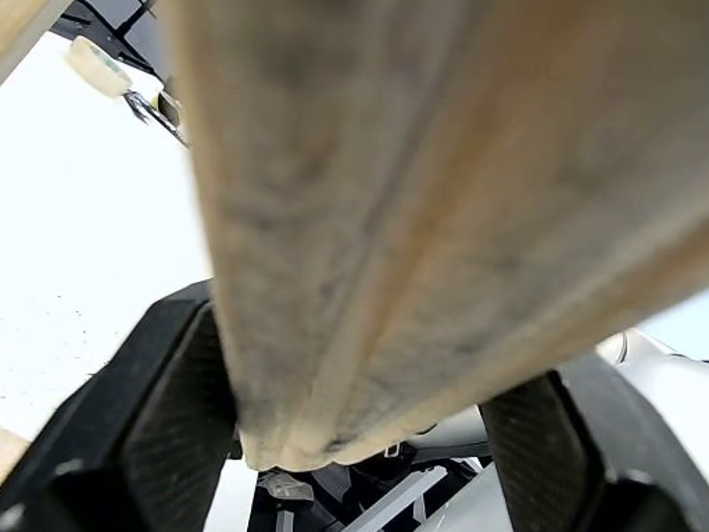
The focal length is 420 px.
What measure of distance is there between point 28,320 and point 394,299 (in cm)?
36.9

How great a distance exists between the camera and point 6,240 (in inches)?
14.23

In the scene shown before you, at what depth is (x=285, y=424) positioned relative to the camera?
0.250ft

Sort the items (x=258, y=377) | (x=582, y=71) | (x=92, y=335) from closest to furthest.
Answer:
(x=582, y=71) → (x=258, y=377) → (x=92, y=335)

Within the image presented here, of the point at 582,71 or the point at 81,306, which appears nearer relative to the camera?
the point at 582,71

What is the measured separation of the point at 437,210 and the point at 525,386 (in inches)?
1.41

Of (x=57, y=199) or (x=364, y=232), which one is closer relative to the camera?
(x=364, y=232)

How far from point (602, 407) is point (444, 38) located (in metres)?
0.049

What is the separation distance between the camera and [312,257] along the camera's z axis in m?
0.047

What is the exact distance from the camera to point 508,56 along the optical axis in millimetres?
36

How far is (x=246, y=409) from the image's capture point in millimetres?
76

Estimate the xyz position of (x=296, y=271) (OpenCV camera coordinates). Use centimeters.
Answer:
(-0.7, 0.1, 4.9)

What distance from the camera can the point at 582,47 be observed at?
3.6cm

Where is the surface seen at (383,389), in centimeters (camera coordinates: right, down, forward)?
(0.4, 1.9, 6.4)

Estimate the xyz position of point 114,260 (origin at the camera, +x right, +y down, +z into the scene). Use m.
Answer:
(-0.259, -0.006, 0.467)

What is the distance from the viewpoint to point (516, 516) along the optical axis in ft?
0.227

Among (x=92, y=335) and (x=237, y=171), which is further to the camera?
(x=92, y=335)

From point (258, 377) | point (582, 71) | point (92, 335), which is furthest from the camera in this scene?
point (92, 335)

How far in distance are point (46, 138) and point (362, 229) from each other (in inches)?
25.21

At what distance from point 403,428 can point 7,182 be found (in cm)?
49.1

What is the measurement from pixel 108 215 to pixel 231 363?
54.0 cm

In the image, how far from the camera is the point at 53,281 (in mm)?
371

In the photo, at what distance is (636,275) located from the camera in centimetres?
4.5
